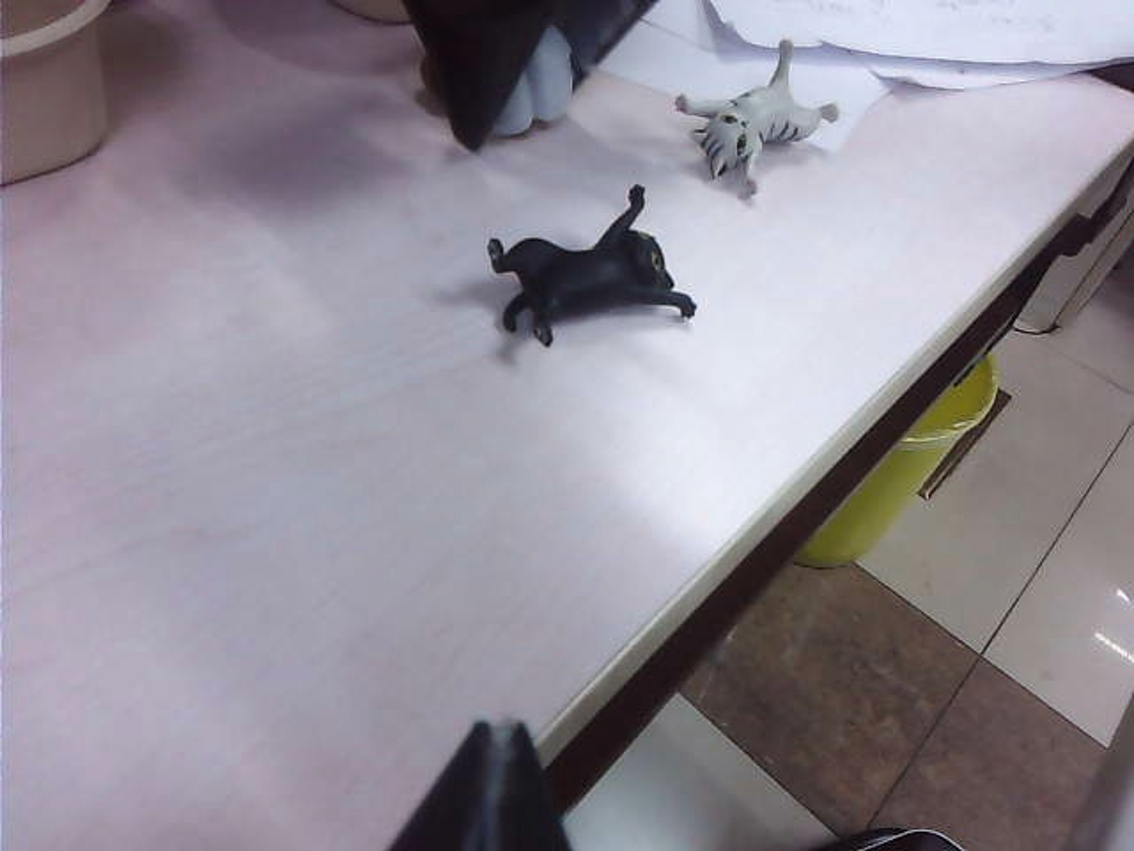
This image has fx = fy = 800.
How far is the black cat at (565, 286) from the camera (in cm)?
23.8
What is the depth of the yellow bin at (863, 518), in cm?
92.1
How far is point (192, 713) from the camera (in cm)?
15.9
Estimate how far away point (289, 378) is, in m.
0.214
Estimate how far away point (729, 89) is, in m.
0.326
